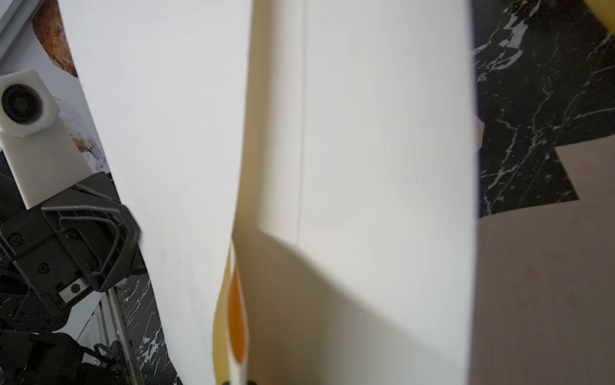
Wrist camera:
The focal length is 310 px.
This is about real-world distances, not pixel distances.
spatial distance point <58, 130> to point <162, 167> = 13.8 centimetres
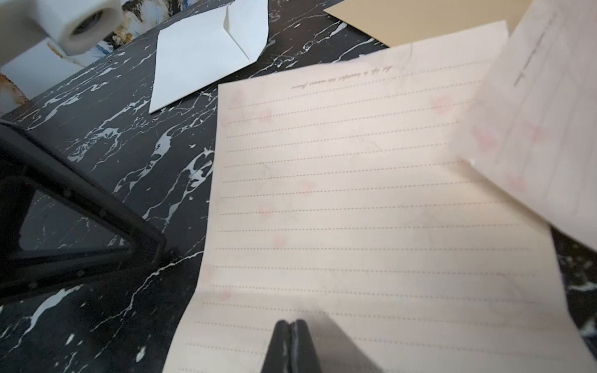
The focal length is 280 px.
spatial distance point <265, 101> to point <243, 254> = 10.0 centimetres
